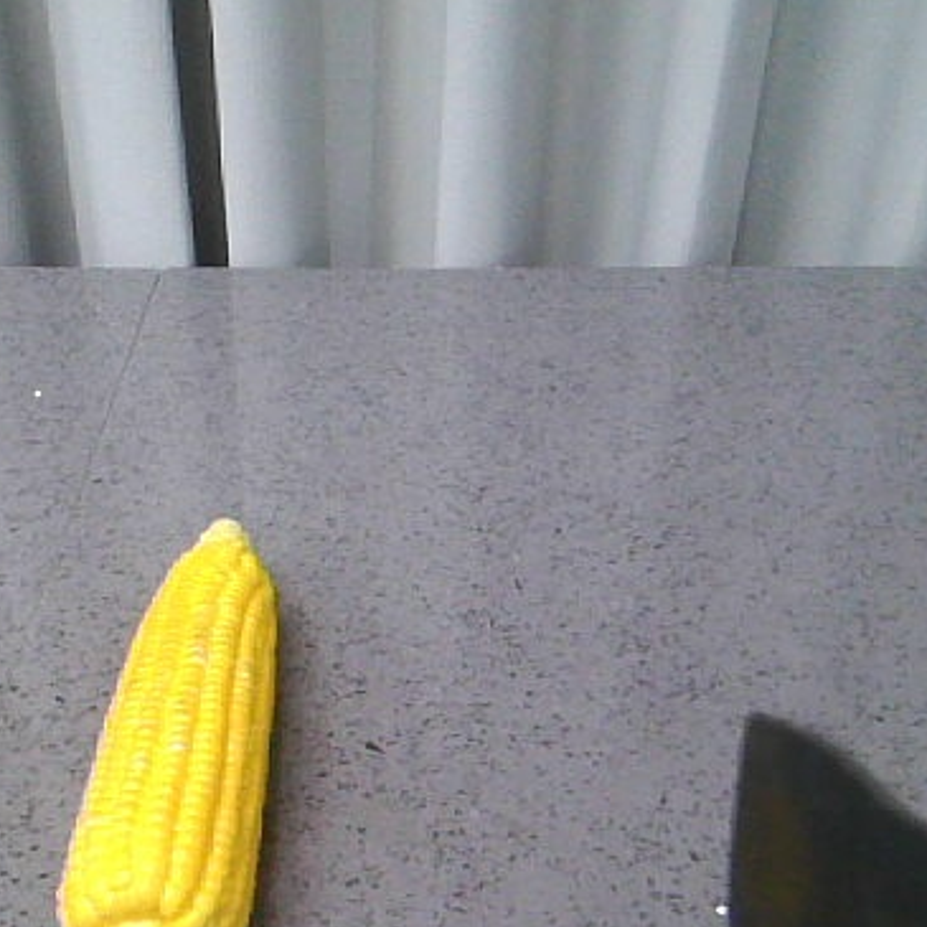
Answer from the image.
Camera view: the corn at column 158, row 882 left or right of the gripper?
left
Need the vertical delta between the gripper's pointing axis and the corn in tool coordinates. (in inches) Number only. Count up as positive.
-4.6
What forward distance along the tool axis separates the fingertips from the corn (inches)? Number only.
6.0
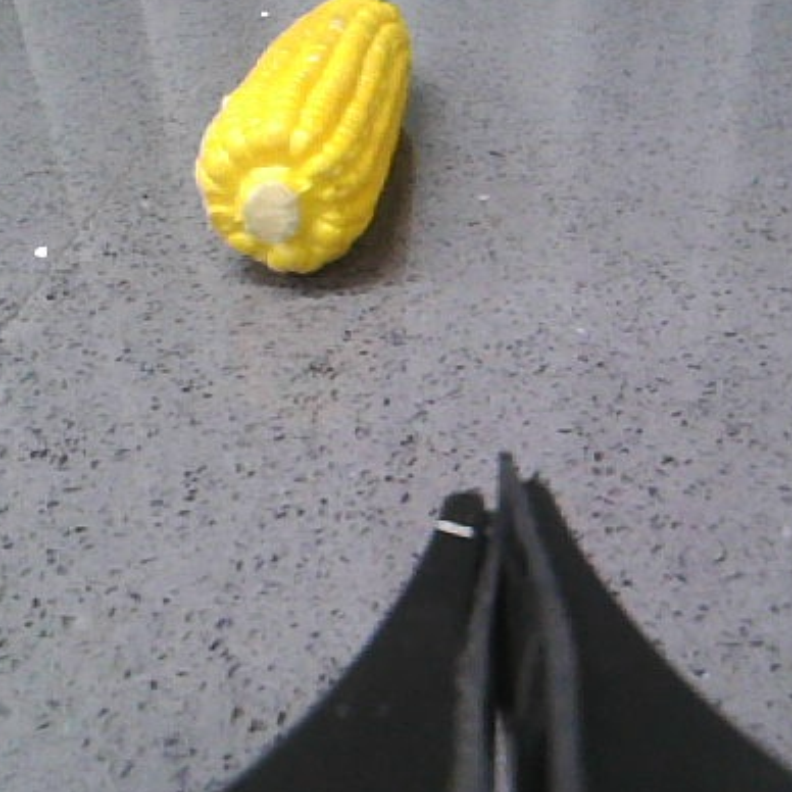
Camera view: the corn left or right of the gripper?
left
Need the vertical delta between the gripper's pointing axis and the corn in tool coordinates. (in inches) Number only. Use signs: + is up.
0.6
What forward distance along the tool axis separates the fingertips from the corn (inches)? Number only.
5.9
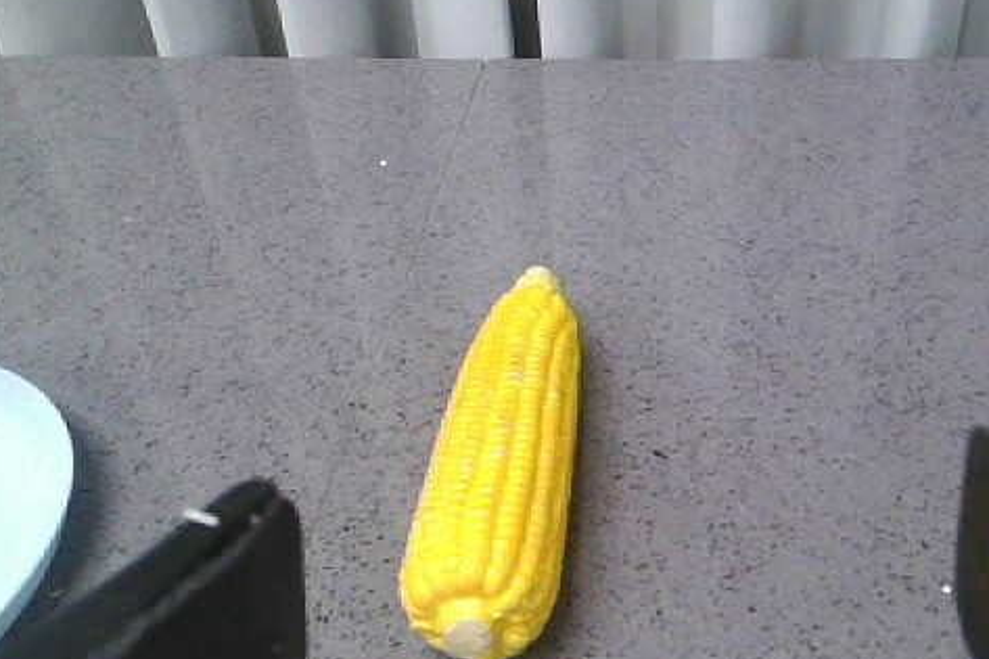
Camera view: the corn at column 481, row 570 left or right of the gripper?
left
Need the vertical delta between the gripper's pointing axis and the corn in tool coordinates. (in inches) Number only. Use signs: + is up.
-4.6
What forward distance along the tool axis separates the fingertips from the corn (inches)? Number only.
5.9
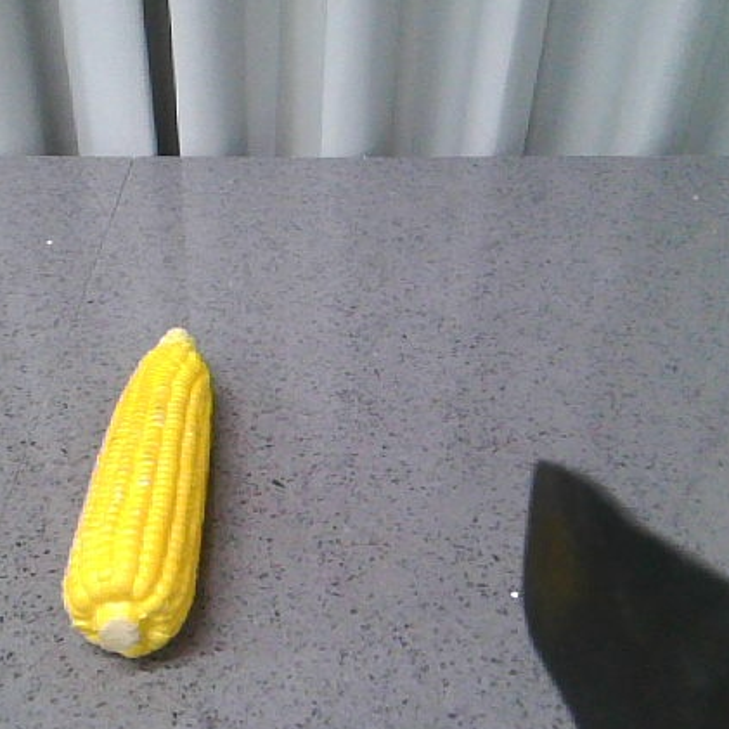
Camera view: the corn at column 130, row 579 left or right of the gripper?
left
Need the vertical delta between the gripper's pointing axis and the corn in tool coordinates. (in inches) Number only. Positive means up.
-4.6
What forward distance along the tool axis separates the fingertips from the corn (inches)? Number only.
5.9
